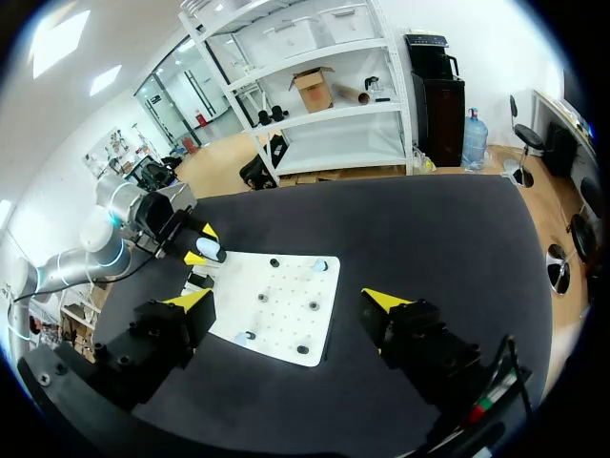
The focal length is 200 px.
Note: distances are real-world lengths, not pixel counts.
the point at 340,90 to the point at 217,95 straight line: 9 ft
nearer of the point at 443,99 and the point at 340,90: The point at 443,99
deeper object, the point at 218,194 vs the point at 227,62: The point at 218,194
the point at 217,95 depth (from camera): 10 ft
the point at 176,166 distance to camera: 13 ft
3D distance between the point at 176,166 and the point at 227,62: 10 ft
